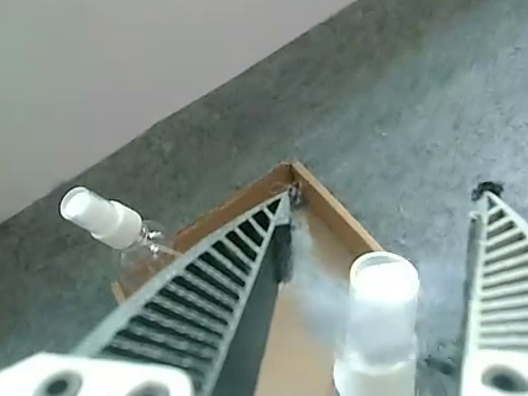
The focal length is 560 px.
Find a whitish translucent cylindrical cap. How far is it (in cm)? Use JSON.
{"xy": [113, 223], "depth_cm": 29.6}
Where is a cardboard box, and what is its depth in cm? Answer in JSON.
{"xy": [293, 384], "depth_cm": 34.4}
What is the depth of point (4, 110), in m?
0.446
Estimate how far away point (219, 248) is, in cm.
11.2
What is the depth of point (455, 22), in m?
0.549
